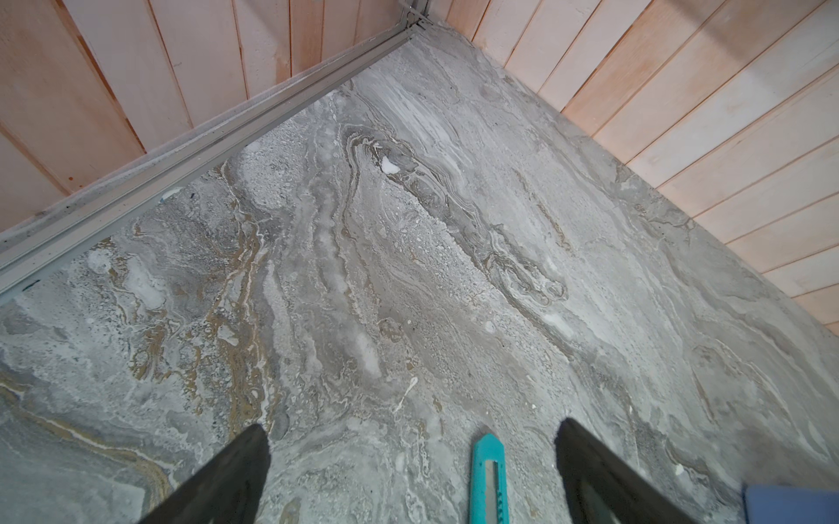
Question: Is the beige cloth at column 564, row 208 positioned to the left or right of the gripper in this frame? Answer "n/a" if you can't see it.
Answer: n/a

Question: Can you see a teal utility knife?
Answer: yes

